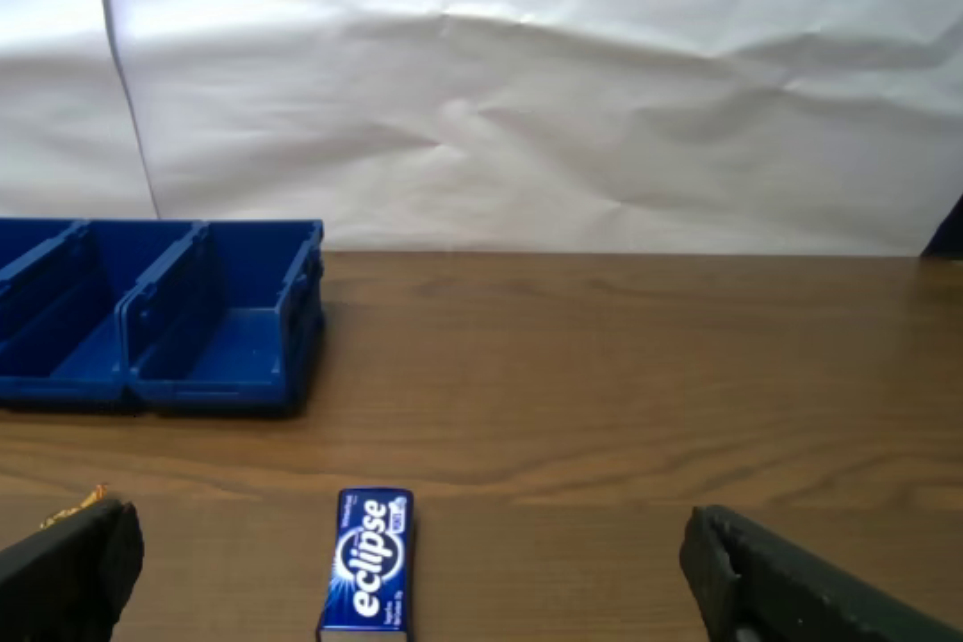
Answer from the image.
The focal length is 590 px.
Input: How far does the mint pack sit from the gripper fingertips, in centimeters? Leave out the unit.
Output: 17.7
